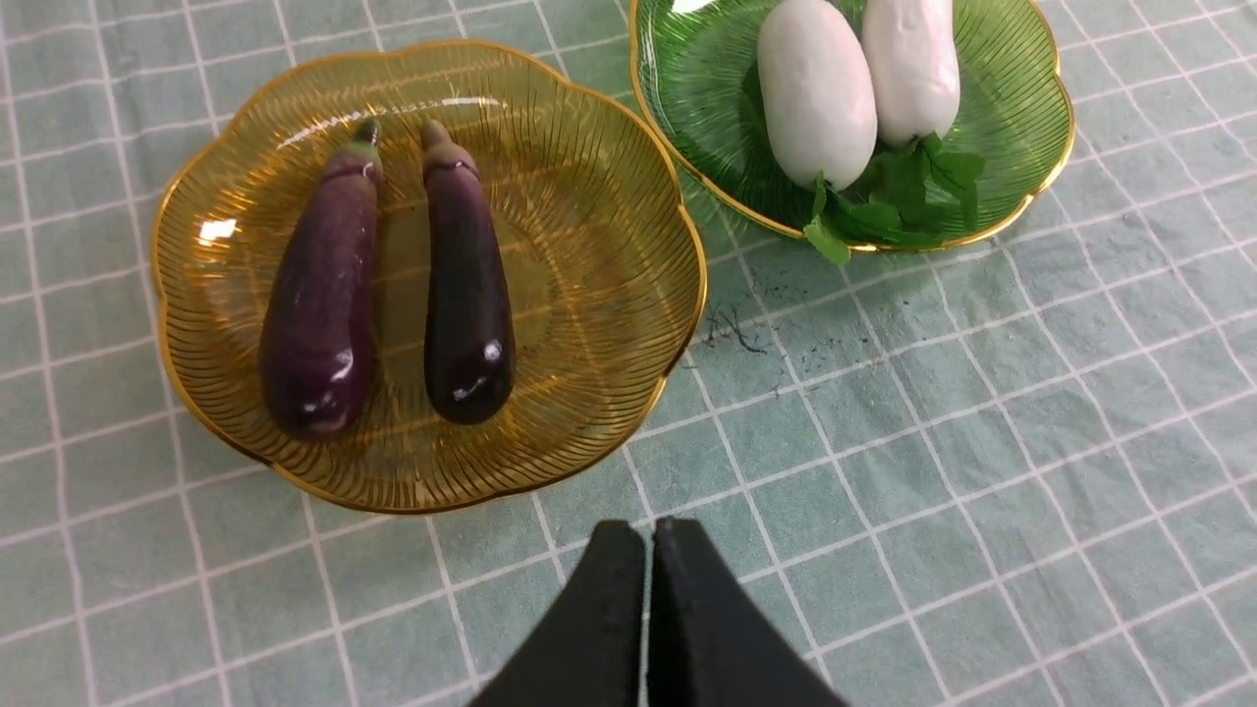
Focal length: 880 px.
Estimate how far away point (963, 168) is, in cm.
46.2
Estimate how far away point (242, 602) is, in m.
0.376
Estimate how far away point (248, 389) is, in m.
0.404
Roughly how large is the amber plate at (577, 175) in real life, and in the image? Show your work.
True span ~ 24.5 cm
Opposite edges: (161, 313), (699, 242)
Span in the image = sqrt((699 - 161)**2 + (313 - 242)**2) = 543 px
